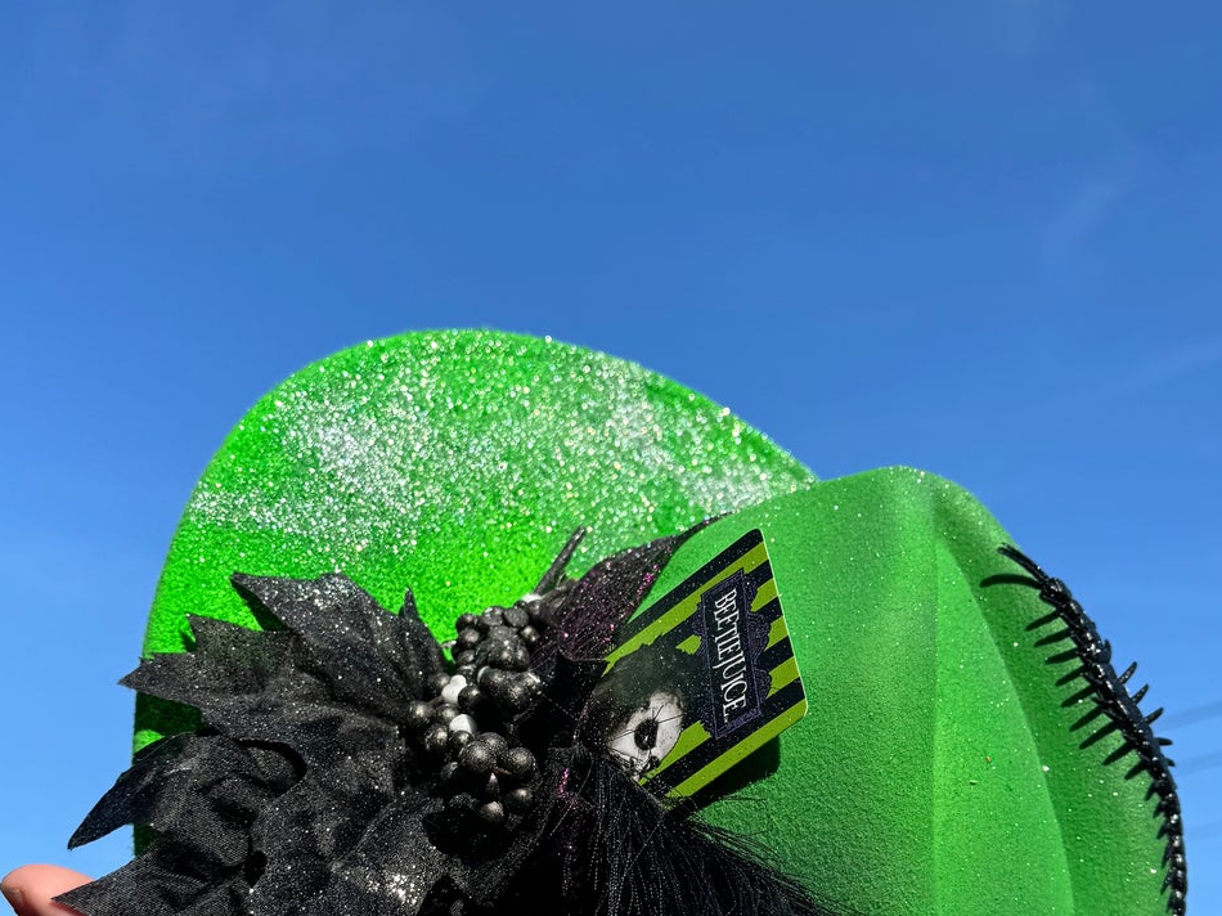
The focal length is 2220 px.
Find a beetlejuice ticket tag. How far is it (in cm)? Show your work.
Position in the image: (700, 677)
Edge pixels: (643, 784), (767, 551)
Apparent size = sqrt((767 - 643)^2 + (784 - 551)^2) = 264 px
Physical size: about 6.8 cm
Depth = focal length * physical size / apparent size = 2220 * 6.8 / 264 = 57.2 cm
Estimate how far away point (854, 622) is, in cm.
55.9
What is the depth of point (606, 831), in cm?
55.1
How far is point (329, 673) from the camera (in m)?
0.583
